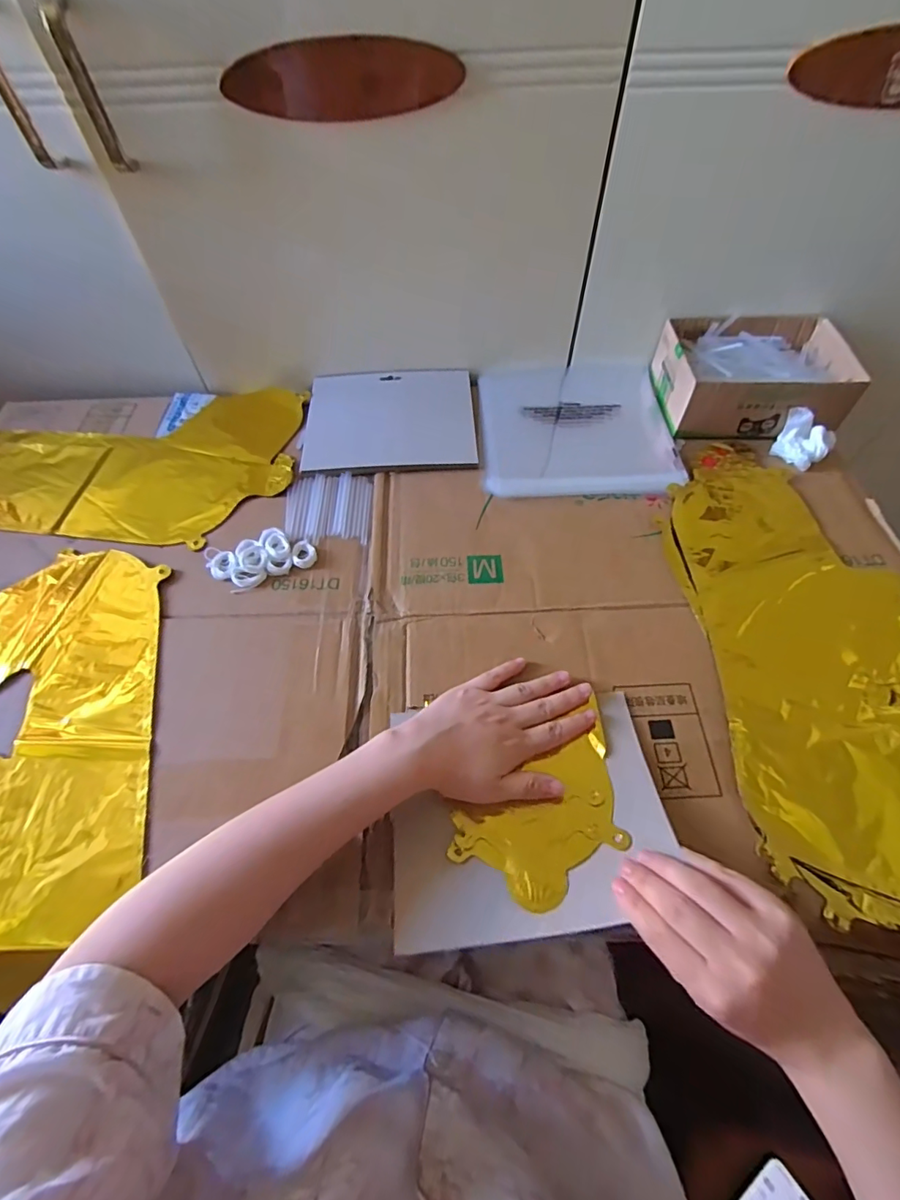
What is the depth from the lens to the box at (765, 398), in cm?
58.5
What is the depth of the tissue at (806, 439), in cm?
54.1
